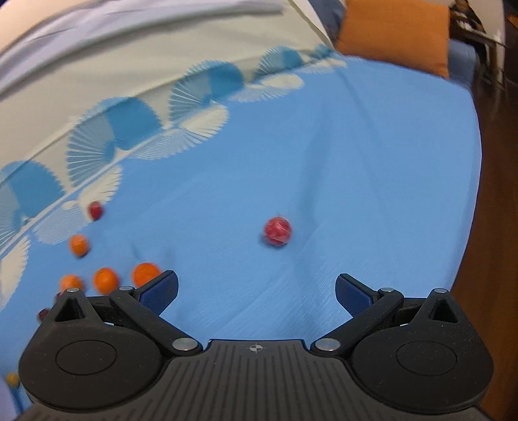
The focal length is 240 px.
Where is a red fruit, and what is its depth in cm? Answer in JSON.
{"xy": [277, 231], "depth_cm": 26.2}
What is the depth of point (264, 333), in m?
0.20
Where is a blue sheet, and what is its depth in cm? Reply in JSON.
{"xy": [323, 181], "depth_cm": 33.6}
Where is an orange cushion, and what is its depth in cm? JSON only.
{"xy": [393, 31], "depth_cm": 67.2}
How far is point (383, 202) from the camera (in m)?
0.29
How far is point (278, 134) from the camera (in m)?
0.45
